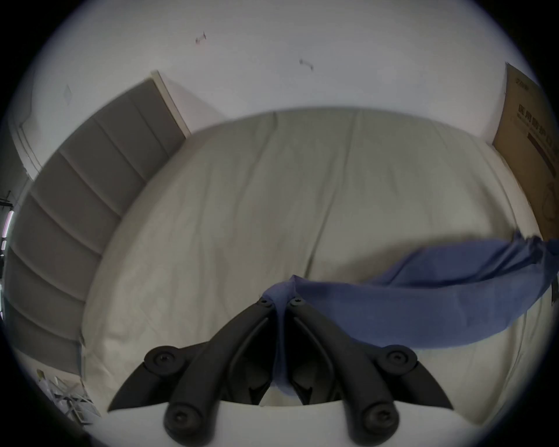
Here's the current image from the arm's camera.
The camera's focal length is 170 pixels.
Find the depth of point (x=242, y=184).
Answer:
28.5 cm
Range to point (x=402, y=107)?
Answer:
37.1 cm
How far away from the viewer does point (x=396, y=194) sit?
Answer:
20.5 cm
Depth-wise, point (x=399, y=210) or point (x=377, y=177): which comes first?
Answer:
Point (x=399, y=210)
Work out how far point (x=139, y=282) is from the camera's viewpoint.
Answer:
21.7 cm
